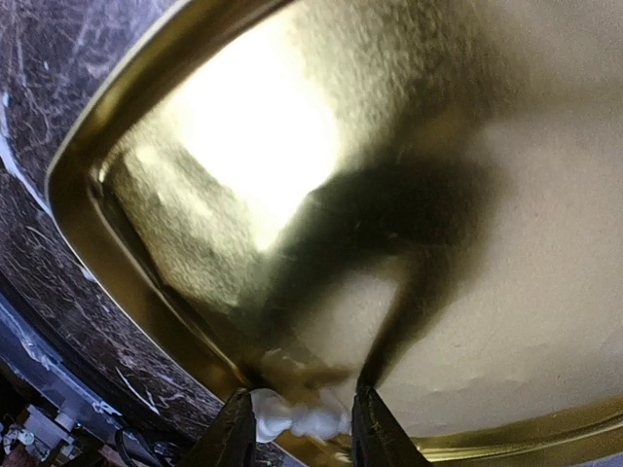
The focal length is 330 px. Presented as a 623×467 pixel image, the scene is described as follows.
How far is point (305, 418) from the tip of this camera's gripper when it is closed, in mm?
20

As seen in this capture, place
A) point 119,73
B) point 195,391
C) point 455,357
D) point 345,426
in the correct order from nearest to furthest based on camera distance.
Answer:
1. point 119,73
2. point 455,357
3. point 345,426
4. point 195,391

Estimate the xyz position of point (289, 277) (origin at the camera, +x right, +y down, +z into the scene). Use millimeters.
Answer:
(-3, 10, 74)

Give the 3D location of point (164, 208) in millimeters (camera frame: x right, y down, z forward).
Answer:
(-32, -6, 72)

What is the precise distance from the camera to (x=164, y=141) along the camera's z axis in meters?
0.061

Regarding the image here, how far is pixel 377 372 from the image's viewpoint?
0.284ft

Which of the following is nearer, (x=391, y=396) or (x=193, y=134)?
(x=193, y=134)

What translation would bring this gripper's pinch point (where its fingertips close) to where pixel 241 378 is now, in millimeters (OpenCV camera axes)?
(-22, -2, 14)

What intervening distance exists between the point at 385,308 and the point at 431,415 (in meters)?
0.056

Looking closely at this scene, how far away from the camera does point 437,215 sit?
0.182ft

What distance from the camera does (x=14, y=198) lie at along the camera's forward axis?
0.321ft

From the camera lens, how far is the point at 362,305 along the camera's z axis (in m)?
0.073

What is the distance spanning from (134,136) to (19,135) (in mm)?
57

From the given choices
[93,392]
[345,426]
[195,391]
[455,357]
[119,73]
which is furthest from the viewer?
[93,392]

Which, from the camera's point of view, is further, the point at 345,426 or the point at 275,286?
the point at 345,426

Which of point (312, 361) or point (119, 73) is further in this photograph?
point (312, 361)

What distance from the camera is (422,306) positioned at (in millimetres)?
68

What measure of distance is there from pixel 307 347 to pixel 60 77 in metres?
0.096

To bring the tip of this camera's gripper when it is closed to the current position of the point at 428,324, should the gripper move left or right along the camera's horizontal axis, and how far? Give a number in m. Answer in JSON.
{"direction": "right", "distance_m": 0.029}

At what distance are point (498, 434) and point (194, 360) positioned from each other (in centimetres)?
11.4

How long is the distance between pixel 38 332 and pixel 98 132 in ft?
0.707

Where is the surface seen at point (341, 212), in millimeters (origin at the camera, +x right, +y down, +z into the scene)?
(7, -4, 61)

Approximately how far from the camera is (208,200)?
6.7 cm

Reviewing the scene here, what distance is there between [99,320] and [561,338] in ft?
0.556

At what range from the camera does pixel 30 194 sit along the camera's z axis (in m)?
0.092

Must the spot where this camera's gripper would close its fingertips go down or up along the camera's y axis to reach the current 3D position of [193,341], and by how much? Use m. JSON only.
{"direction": "up", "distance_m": 0.018}

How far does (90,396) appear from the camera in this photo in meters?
0.226
